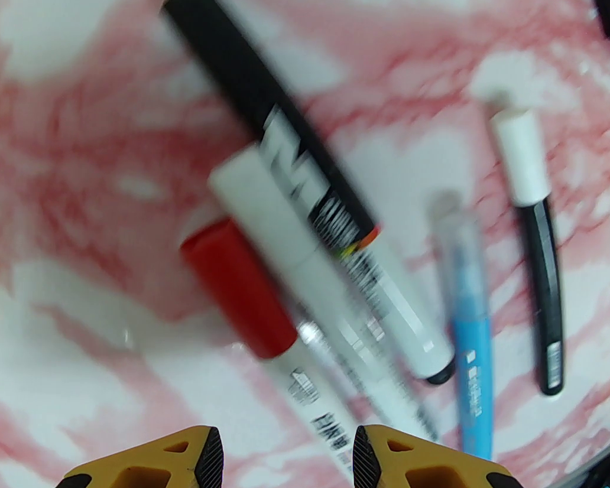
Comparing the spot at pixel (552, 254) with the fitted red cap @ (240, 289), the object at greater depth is the spot at pixel (552, 254).
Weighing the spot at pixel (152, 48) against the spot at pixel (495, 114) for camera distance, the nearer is the spot at pixel (152, 48).
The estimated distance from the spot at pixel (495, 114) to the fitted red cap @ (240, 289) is 4.0 inches.
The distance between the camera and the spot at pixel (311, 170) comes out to 3.8 inches.
